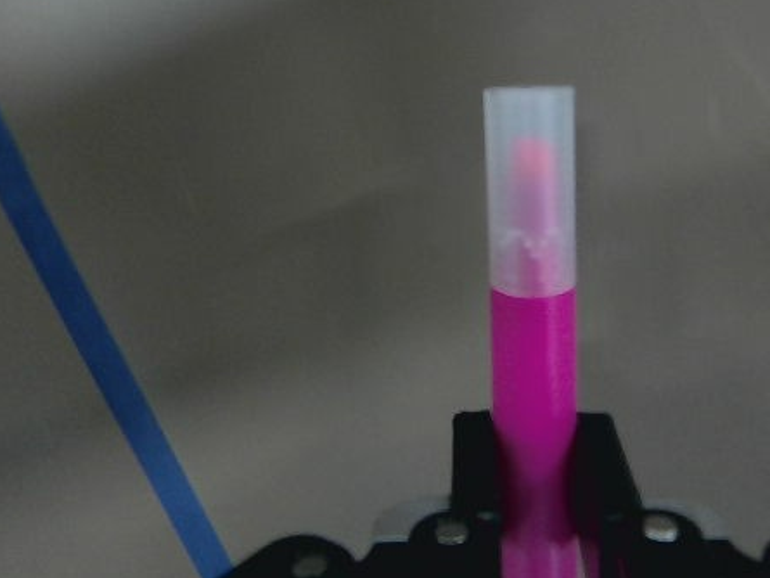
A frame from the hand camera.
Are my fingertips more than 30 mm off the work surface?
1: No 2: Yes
2

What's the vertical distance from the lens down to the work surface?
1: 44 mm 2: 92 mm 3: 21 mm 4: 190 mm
4

